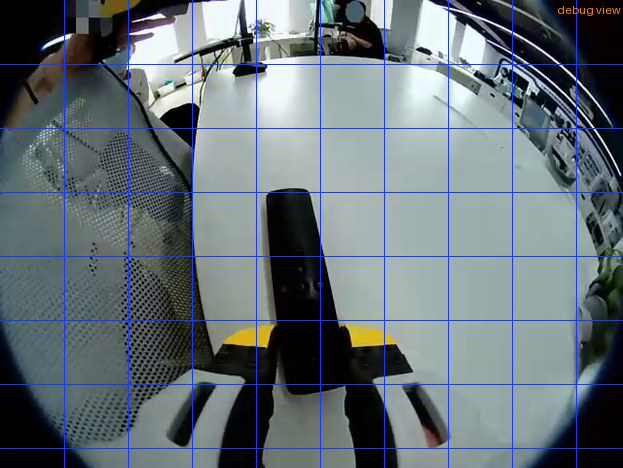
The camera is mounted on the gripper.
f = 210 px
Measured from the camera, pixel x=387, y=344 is 8 cm away.
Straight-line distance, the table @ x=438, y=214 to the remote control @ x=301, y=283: 15 cm.
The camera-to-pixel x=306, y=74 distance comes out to 41 cm.
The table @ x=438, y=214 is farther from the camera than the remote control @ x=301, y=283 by 5 cm.
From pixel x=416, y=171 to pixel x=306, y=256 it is 17 cm.
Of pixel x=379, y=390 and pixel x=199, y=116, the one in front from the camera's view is pixel x=379, y=390.
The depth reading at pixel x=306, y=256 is 13 cm.
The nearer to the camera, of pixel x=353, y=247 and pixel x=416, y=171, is pixel x=353, y=247.
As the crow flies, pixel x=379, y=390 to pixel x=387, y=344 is 3 cm.
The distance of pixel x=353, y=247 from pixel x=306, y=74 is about 49 cm.
